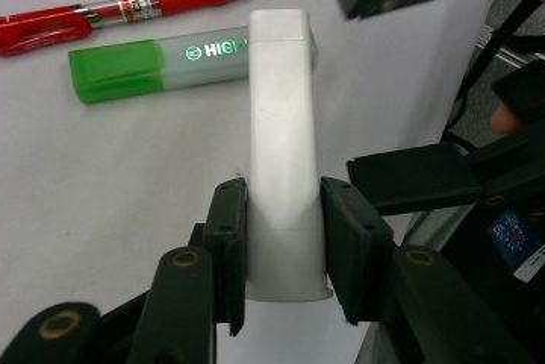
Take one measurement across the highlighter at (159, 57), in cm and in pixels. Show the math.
Physical span ≈ 2.4 cm
Endpoints: (157, 39), (164, 90)
Span in the image = sqrt((164 - 157)^2 + (90 - 39)^2) = 51 px
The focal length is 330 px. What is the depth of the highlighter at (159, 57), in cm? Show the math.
Depth = focal length * physical span / span in the image = 330 * 2.4 / 51 = 15.5 cm
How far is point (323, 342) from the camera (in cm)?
15.2
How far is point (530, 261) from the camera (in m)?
0.282
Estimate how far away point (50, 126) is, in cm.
15.4
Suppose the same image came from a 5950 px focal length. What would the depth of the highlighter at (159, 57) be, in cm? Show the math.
Depth = focal length * physical span / span in the image = 5950 * 2.4 / 51 = 280.0 cm
